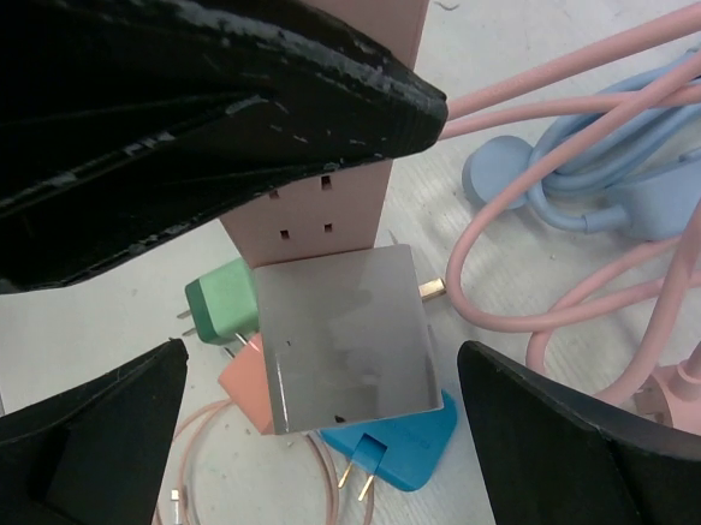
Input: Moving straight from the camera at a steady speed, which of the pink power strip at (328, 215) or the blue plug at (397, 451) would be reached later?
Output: the blue plug
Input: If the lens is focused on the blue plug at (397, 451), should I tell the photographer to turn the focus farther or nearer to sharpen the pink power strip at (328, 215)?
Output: nearer
